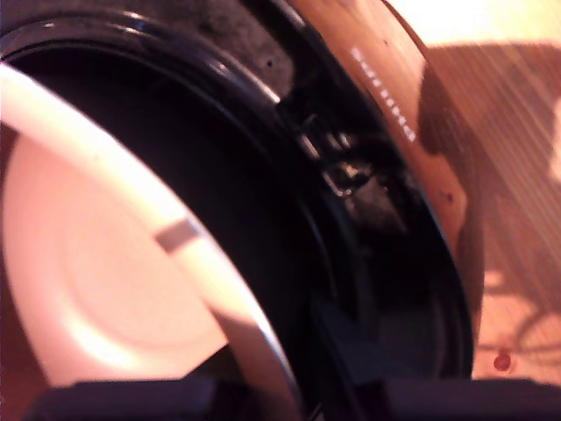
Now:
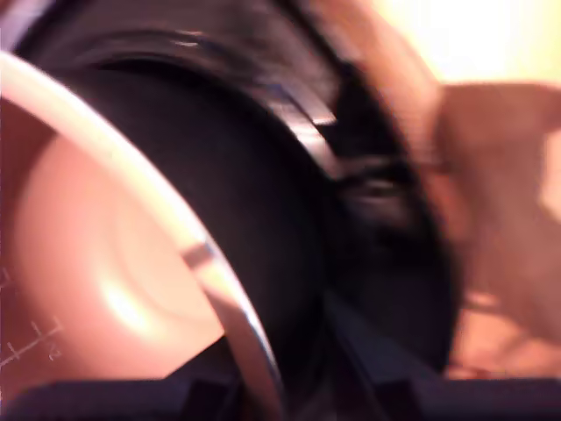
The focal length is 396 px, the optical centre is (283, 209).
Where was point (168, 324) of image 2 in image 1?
[136, 350]
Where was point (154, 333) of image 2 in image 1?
[121, 362]
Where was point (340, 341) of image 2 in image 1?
on the gripper
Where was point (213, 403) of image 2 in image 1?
on the gripper
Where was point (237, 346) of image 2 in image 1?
on the gripper
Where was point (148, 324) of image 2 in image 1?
[114, 352]
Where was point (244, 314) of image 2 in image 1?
moved
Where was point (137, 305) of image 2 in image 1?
[99, 332]
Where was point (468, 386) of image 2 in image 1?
on the gripper
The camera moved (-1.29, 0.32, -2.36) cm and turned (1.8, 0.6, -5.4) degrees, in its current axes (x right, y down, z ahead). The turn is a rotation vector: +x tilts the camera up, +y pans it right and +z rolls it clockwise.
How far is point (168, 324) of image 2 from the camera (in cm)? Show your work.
Match in image 1: (136, 350)
Lens distortion: small
With the camera's turn undone = (136, 350) rotated by (-1.8, -0.6, 5.4) degrees = (116, 350)
Disparity in x = 116 - 168 = -52 px
Pixels from centre = 116 - 283 = -167 px
Depth = (focal length × move right - pixels from centre × move ahead) / disparity = (396 × (-1.29) - (-167) × (-2.36)) / (-52) = (-510.84 - 394.12) / (-52) = -904.96 / (-52) = 17.4 cm
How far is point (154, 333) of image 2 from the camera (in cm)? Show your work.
Match in image 1: (121, 362)
Lens distortion: small
With the camera's turn undone = (121, 362) rotated by (-1.8, -0.6, 5.4) degrees = (100, 361)
Disparity in x = 100 - 154 = -54 px
Pixels from centre = 100 - 283 = -183 px
Depth = (focal length × move right - pixels from centre × move ahead) / disparity = (396 × (-1.29) - (-183) × (-2.36)) / (-54) = (-510.84 - 431.88) / (-54) = -942.72 / (-54) = 17.5 cm
